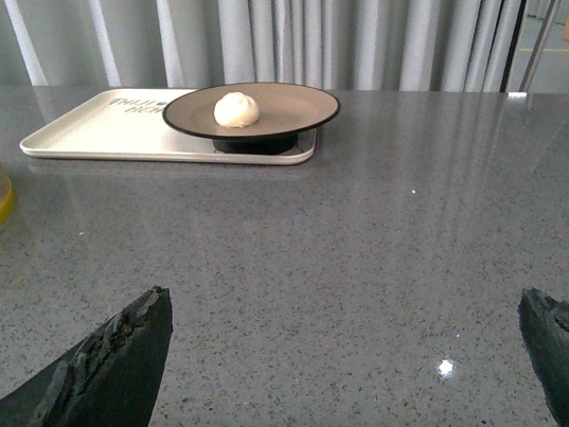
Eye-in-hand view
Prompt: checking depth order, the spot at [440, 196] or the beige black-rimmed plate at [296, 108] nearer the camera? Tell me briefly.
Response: It's the spot at [440, 196].

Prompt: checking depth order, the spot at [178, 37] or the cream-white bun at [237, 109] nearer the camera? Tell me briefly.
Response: It's the cream-white bun at [237, 109].

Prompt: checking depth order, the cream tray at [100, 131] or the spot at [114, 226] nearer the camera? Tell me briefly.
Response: It's the spot at [114, 226].

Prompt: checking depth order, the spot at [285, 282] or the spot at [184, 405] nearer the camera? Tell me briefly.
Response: It's the spot at [184, 405].

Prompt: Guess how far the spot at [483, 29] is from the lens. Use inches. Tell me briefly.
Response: Its depth is about 27.9 in.

